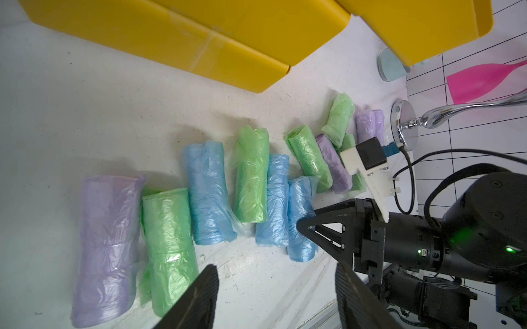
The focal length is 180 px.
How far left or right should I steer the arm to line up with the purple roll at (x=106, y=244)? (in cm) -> Probably 12.5 cm to the left.
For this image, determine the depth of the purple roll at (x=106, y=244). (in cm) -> Its depth is about 14.0 cm.
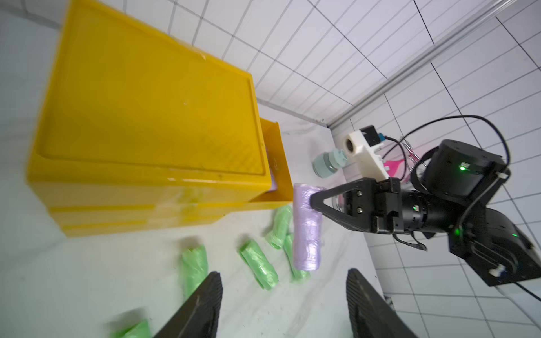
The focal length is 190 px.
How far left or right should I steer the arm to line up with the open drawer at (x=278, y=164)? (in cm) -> Probably 0.2 cm to the left.
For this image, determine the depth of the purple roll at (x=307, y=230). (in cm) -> Its depth is about 25.6 cm.
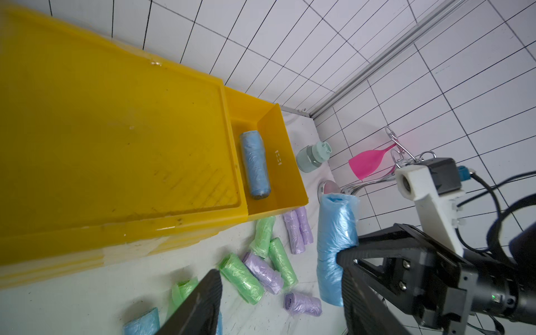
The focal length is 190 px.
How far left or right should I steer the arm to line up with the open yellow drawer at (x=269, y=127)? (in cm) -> Probably 1.3 cm to the left.
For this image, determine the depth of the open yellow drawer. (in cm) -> Its depth is about 36.4 cm.
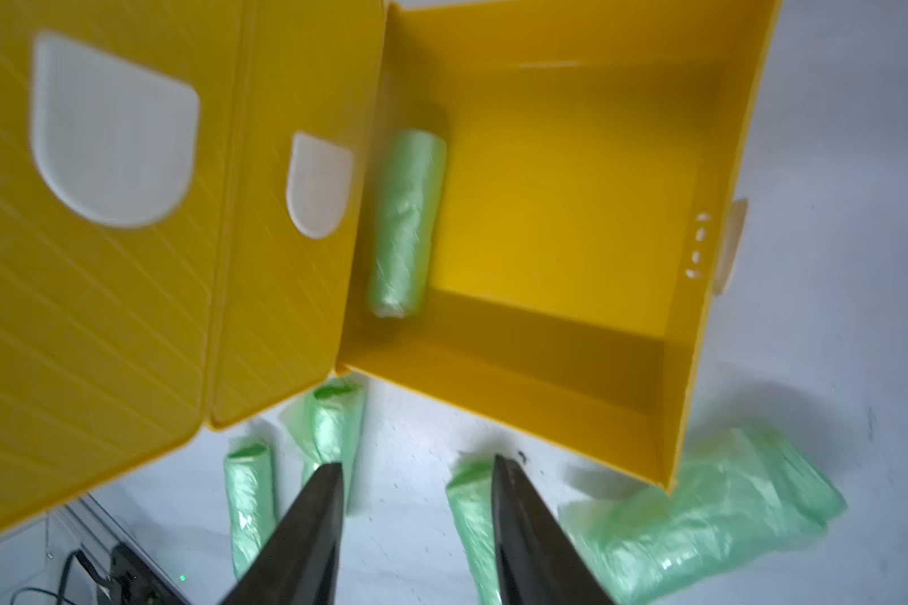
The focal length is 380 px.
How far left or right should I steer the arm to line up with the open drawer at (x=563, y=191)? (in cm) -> Probably 8.4 cm to the right.
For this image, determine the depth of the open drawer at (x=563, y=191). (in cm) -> Its depth is about 22.3 cm.
